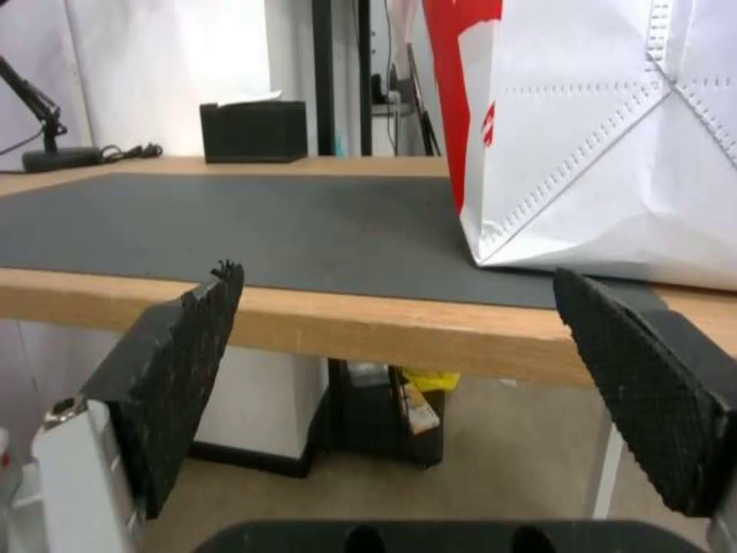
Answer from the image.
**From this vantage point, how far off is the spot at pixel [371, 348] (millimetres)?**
224 millimetres from the camera.

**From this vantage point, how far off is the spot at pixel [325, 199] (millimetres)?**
476 millimetres from the camera.

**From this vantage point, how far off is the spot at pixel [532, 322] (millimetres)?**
207 millimetres from the camera.

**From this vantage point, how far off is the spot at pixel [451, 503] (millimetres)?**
1067 millimetres from the camera.

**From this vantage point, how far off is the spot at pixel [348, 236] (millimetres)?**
343 millimetres from the camera.

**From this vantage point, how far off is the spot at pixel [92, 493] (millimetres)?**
61 millimetres from the camera.

